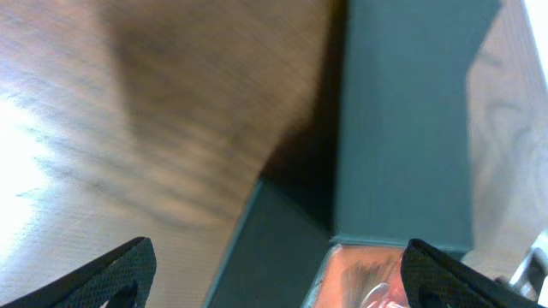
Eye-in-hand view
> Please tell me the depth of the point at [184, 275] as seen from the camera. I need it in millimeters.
Maybe 201 millimeters.
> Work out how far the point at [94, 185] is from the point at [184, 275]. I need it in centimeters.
I'd say 9.4 centimeters.
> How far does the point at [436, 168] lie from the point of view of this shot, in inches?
It's roughly 8.6 inches from the lens.
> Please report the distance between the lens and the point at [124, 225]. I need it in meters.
Somewhere near 0.165 meters.
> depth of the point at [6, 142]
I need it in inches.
Approximately 4.9 inches.
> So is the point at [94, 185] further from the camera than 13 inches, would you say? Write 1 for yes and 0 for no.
0
